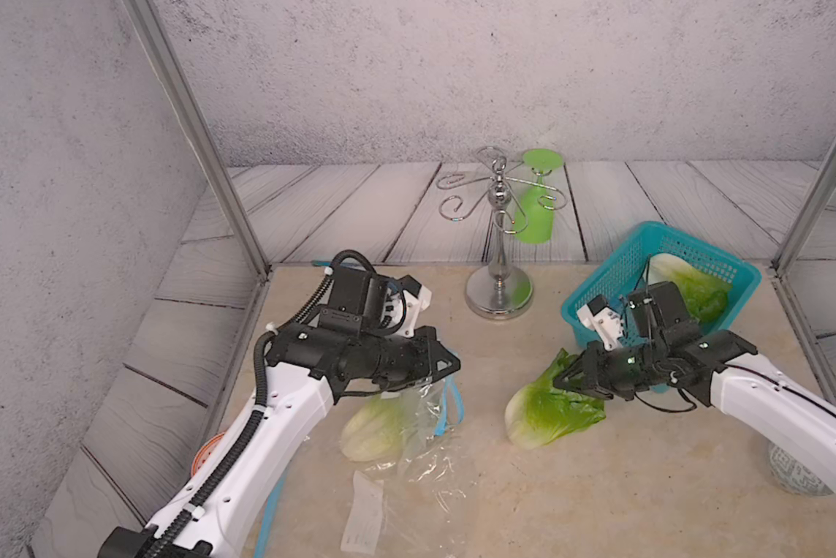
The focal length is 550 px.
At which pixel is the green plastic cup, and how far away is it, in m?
(534, 212), 1.083 m
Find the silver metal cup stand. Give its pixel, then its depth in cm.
(504, 202), 97.6 cm
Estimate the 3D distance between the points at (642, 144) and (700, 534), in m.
0.691
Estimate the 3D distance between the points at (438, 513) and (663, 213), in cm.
75.6
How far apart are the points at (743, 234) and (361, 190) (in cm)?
83.1
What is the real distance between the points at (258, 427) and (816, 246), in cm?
114.4
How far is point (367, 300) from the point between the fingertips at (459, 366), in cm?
20.0
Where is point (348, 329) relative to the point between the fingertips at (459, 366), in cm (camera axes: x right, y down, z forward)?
-11.1, -5.9, -17.0
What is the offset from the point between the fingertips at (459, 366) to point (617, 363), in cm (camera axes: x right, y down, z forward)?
21.5, -0.7, -3.4
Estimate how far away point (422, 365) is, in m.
0.681
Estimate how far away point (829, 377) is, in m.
1.098
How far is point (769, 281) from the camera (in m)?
1.218
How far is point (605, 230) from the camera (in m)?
1.208
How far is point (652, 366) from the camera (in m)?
0.696
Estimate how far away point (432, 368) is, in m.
0.669
